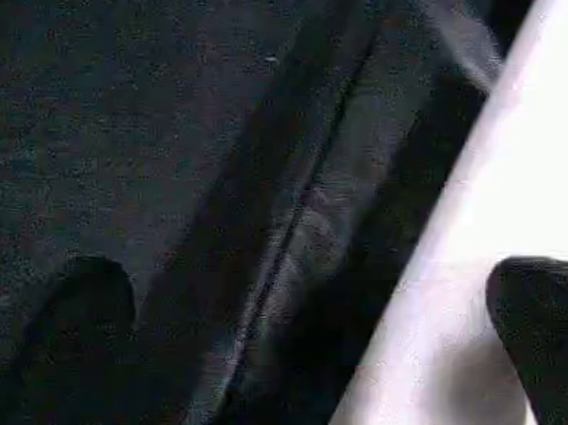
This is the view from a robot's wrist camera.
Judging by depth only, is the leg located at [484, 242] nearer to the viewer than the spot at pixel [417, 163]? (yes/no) Yes.
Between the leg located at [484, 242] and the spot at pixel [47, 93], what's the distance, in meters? That's roughly 0.131 meters.
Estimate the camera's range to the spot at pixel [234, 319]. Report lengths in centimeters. Approximately 14.6 centimeters.
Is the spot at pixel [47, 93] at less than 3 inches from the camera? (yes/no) No.
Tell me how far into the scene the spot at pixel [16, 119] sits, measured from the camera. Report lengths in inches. I'd say 6.6 inches.
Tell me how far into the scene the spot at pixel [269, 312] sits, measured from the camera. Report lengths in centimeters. Roughly 14.7 centimeters.
